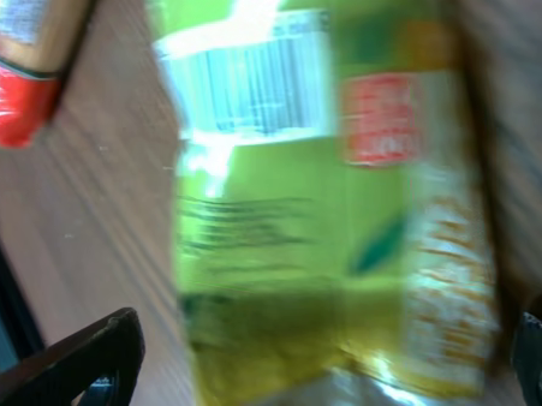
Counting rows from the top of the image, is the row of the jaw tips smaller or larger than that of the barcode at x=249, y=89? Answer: larger
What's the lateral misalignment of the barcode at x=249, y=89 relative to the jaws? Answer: 0.6 inches left
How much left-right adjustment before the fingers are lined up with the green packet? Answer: 0.1 inches right
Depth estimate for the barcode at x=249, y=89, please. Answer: roughly 3.1 inches
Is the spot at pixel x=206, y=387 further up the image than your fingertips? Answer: no
